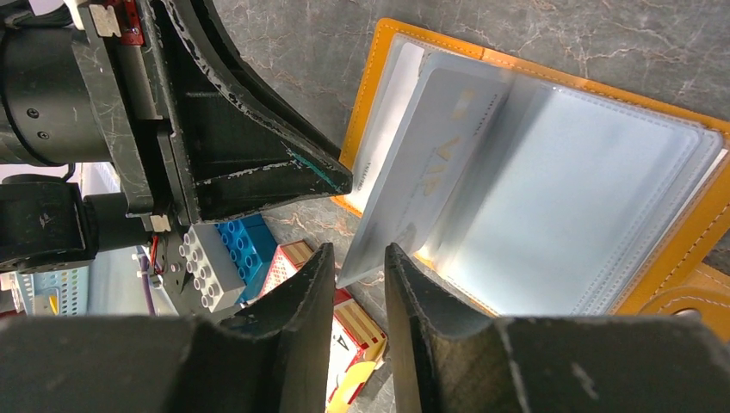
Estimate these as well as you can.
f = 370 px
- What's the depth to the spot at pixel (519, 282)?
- about 0.15 meters
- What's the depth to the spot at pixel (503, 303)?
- about 0.16 meters
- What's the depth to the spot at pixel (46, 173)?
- about 0.35 meters
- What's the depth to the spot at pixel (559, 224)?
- about 0.14 meters
